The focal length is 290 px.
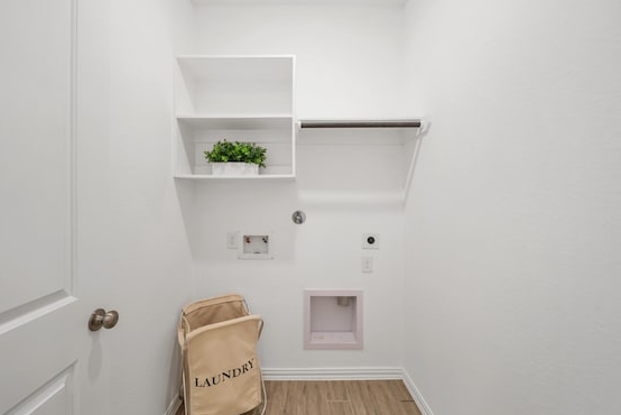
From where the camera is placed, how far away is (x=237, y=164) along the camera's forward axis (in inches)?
66.3

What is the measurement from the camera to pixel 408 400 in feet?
6.06

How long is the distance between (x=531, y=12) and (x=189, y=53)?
1785mm

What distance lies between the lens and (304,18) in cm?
191

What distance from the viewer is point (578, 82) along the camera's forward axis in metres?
0.73

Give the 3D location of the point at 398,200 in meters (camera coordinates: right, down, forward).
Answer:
(0.61, -0.05, 2.03)

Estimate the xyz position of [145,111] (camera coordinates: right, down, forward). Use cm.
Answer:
(-79, -46, 131)

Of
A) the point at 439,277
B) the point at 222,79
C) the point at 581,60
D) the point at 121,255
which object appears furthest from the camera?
the point at 222,79

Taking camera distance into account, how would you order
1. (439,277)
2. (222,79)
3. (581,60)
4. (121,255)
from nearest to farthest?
(581,60), (121,255), (439,277), (222,79)

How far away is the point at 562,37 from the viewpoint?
30.3 inches

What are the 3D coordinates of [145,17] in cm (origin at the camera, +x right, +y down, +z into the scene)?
(-78, -90, 128)

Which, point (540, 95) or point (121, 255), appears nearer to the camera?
point (540, 95)

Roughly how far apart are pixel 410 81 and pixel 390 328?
1.67 metres

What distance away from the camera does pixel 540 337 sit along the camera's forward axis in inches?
34.5

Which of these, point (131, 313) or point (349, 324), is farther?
point (349, 324)

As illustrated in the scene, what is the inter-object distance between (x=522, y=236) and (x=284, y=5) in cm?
195

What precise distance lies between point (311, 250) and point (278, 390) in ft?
3.01

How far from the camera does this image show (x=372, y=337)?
6.76ft

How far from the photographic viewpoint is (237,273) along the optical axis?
1998mm

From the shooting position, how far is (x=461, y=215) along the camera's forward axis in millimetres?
1299

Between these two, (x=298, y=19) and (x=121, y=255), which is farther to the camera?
(x=298, y=19)

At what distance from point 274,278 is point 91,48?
1.59m

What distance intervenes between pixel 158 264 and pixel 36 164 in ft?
2.89
